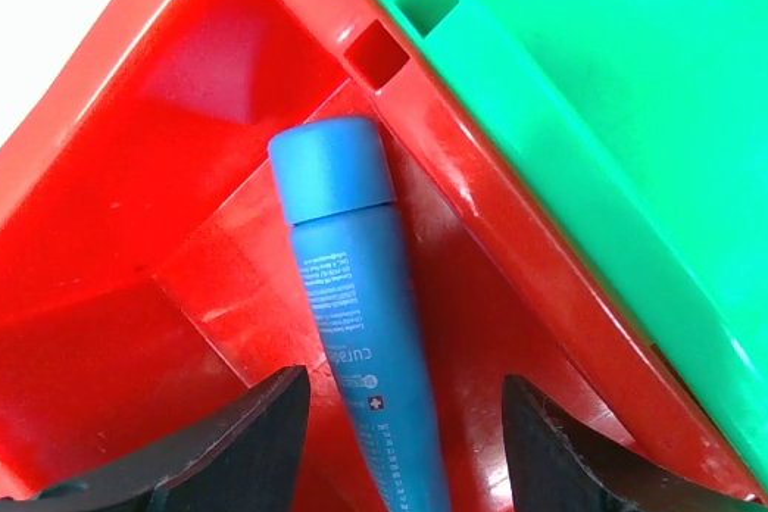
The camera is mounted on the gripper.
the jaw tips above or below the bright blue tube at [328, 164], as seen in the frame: below
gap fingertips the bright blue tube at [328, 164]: 0.058 m
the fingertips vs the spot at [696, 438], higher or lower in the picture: higher
